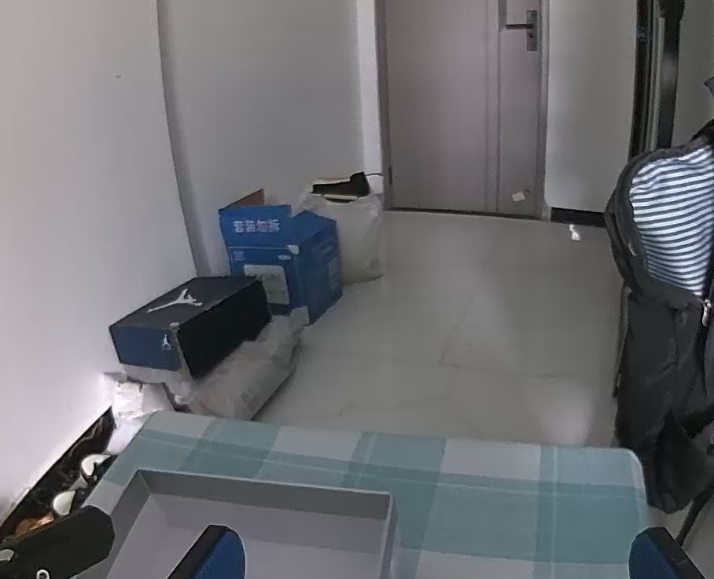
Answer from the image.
Query: How far off is the surface at column 343, row 481 from whoever took this picture?
Result: 34 cm
Query: Give an estimate of the distance between the surface at column 162, row 192 and the surface at column 311, row 65.
Result: 100 cm
Query: Tell me if the surface at column 327, row 213 is farther away than the surface at column 217, row 425.
Result: Yes
Query: i need the depth for the surface at column 233, row 470
Result: 37 cm
Query: In the actual world, the surface at column 343, row 481 is how far from the surface at column 492, row 528?
Result: 12 cm
Query: Which one is deeper in the image, the surface at column 492, row 528 or the surface at column 311, row 65?
Result: The surface at column 311, row 65
Query: Guess how far the surface at column 162, row 192 is from the lens.
Result: 126 cm
Query: Estimate, in the real 3D scene, the distance from the surface at column 217, row 425 to the surface at column 233, row 470.
Result: 7 cm
